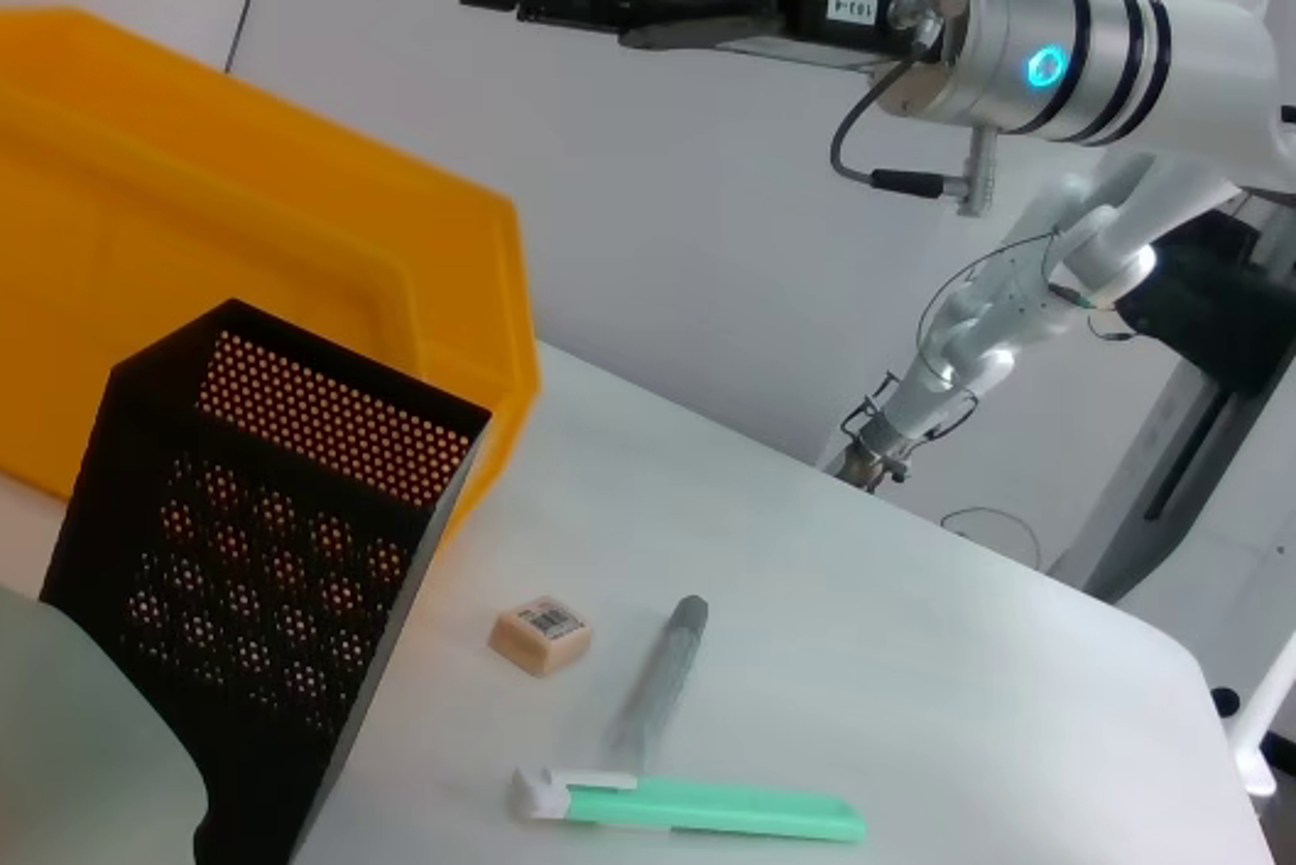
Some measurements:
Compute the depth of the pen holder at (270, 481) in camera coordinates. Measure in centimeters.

30.3 centimeters

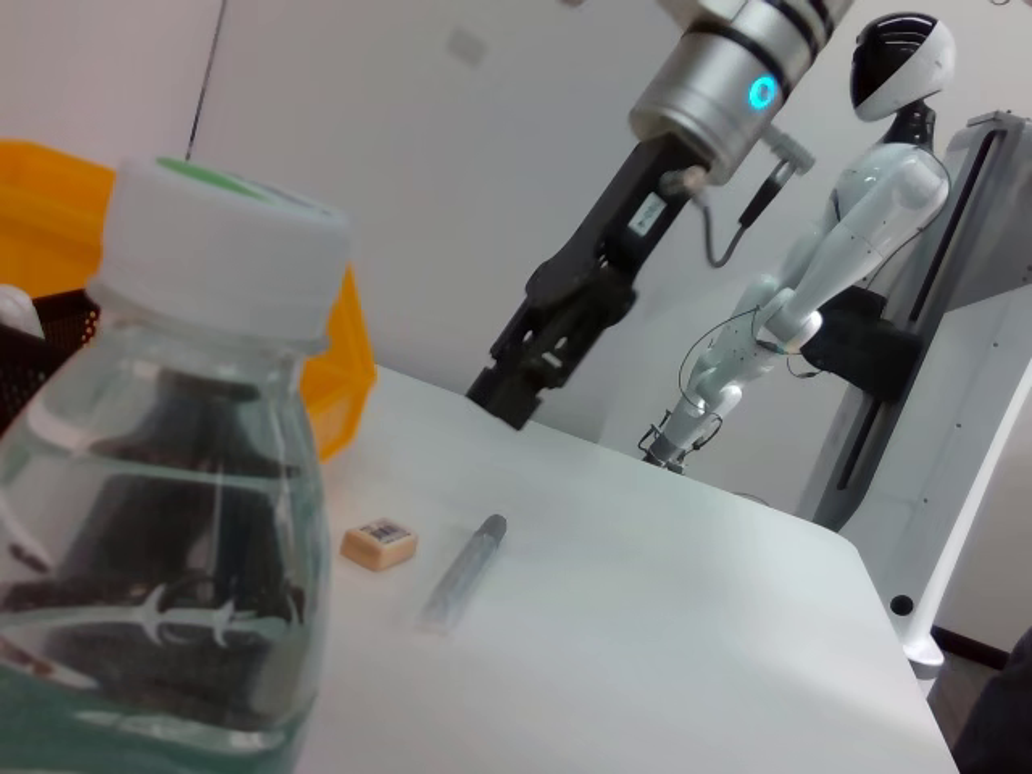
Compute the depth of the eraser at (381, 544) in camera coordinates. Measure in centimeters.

44.6 centimeters

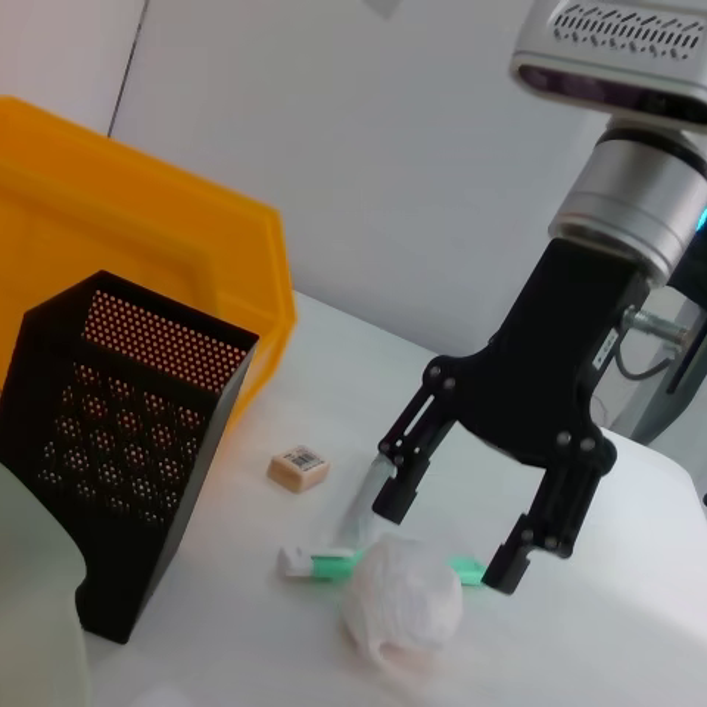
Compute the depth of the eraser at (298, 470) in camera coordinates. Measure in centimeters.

48.9 centimeters

